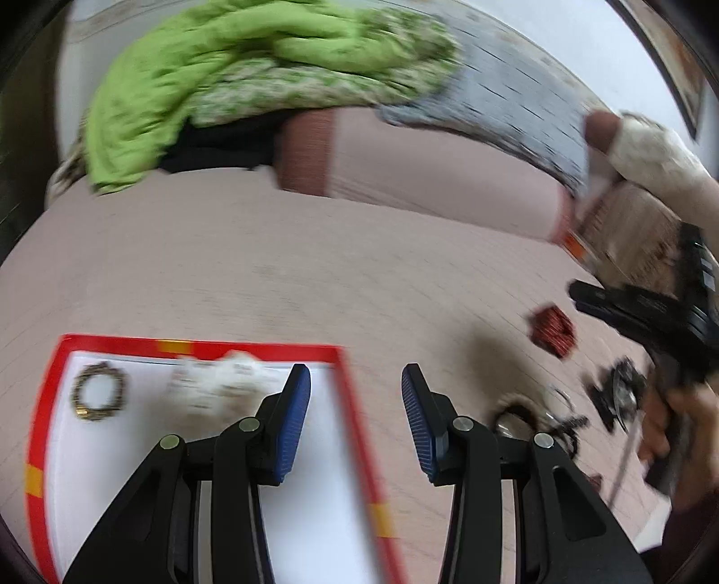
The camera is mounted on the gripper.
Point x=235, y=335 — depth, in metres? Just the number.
0.232

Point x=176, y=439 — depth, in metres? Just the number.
0.068

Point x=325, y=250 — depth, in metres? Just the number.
0.354

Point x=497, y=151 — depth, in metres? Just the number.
0.523

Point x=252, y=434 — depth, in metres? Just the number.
0.076

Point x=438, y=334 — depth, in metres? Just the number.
0.294

